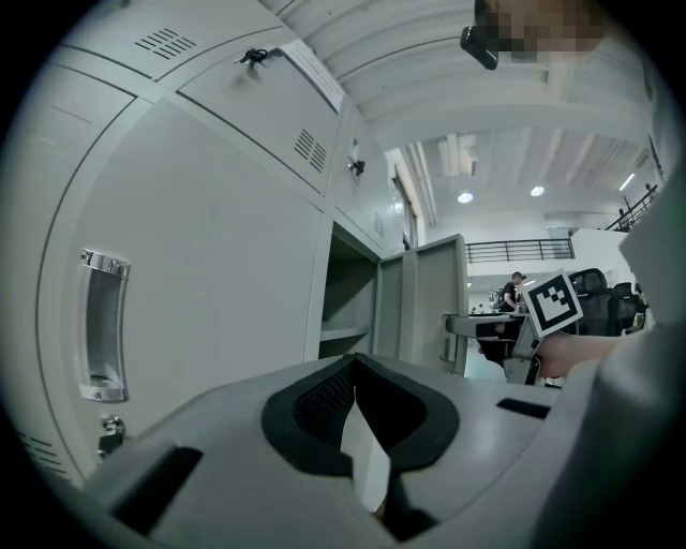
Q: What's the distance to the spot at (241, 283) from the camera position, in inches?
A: 5.9 inches.
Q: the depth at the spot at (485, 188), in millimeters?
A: 3856 millimeters.
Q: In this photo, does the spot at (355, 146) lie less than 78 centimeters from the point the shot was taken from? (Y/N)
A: Y.
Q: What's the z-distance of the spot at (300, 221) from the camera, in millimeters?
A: 220 millimeters.
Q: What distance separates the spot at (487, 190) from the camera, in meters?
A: 3.902 meters.
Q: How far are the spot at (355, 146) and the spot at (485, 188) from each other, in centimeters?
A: 605.6 centimeters.
